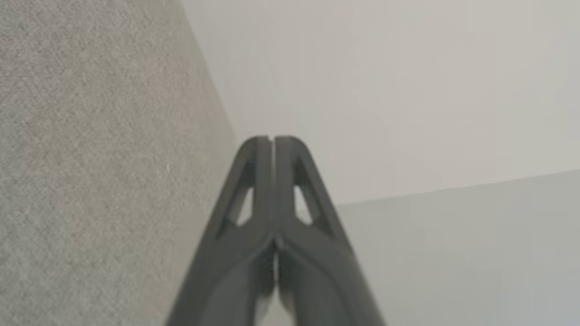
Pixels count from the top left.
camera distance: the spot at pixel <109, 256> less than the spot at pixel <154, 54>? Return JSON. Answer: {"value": true}
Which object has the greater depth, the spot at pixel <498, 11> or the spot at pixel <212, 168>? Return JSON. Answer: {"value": "spot at pixel <498, 11>"}
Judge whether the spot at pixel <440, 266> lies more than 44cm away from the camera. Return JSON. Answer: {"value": true}
